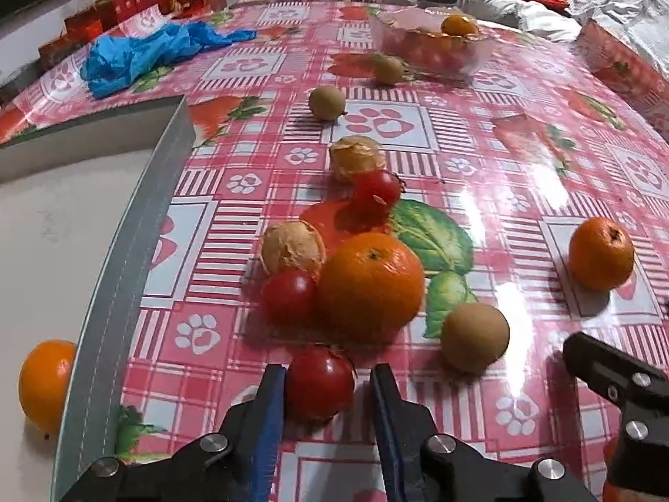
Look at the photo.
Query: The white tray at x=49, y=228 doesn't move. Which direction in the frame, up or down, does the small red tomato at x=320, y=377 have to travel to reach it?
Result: up
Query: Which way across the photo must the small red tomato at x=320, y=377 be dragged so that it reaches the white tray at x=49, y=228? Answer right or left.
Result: left
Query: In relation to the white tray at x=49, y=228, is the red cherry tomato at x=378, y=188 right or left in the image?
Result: right
